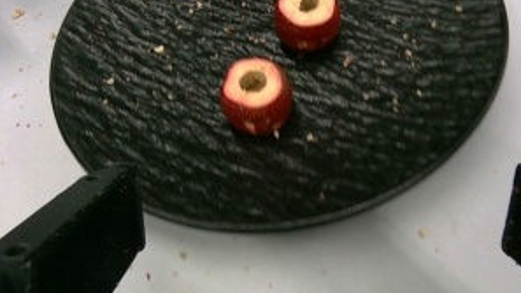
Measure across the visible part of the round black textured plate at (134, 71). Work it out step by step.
True size ≈ 19.2 cm
Edge pixels: (51, 81), (499, 81)
Apparent size = 499 - 51 = 448 px
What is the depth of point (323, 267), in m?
0.143
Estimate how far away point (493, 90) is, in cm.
14.4
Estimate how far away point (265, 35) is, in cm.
19.0
